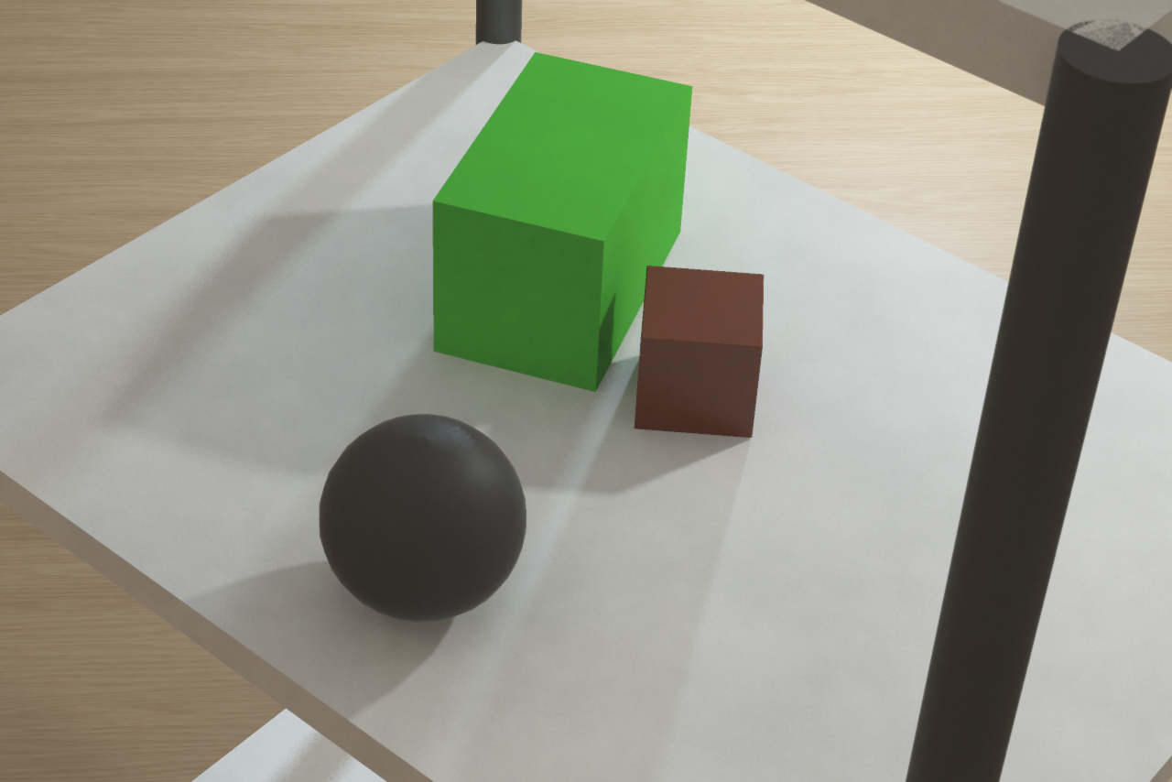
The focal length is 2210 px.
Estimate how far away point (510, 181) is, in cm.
67.5
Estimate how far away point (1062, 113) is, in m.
0.327
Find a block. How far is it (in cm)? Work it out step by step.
Position in the image: (699, 352)
Edges: (694, 432), (707, 271)
Apparent span = √((707 - 694)² + (432 - 271)²) = 162 px
Physical span ≈ 5.0 cm
Depth = focal length × physical span / apparent span = 2210 × 5.0 / 162 = 68.2 cm
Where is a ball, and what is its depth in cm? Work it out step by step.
Position in the image: (422, 517)
Edges: (422, 414), (422, 622)
Apparent span = 622 - 414 = 208 px
Physical span ≈ 5.6 cm
Depth = focal length × physical span / apparent span = 2210 × 5.6 / 208 = 59.5 cm
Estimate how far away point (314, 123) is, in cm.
132.2
